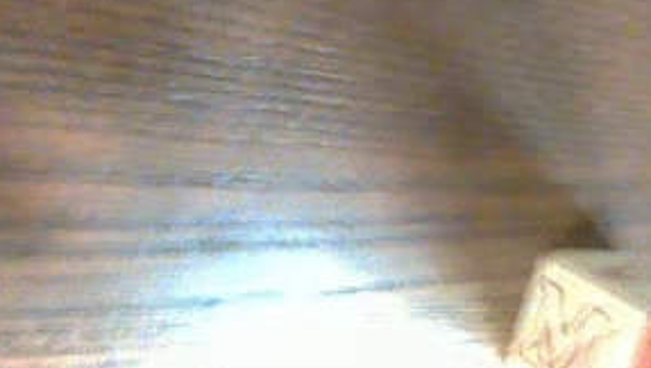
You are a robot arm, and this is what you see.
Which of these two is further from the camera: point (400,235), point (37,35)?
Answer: point (400,235)
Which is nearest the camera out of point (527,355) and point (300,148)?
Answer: point (300,148)
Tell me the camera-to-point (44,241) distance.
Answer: approximately 112 mm
